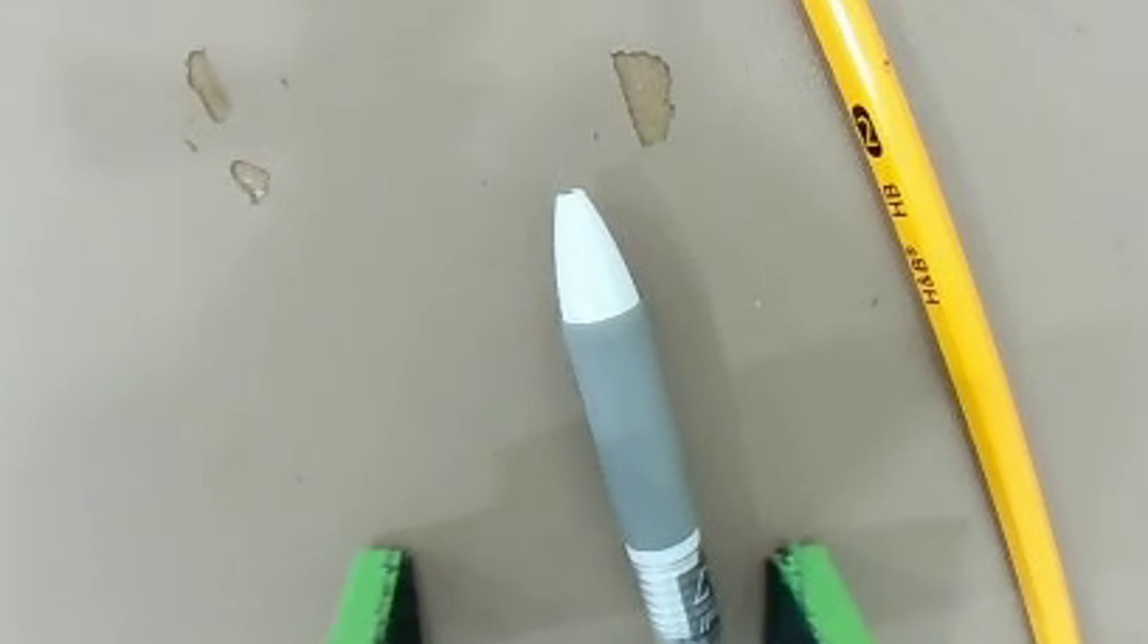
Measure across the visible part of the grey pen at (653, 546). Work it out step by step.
True size ≈ 1.0 cm
Opposite edges: (627, 553), (698, 535)
Apparent size = √((698 − 627)² + (553 − 535)²) = 73 px
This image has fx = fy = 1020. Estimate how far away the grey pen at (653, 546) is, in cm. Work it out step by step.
Distance = focal length × true size ÷ apparent size = 1020 × 1.0 ÷ 73 = 14.0 cm
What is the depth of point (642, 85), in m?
0.127
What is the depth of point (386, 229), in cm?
13.5
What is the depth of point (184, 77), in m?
0.129
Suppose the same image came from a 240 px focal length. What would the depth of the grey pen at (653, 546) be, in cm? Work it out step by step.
Distance = focal length × true size ÷ apparent size = 240 × 1.0 ÷ 73 = 3.3 cm
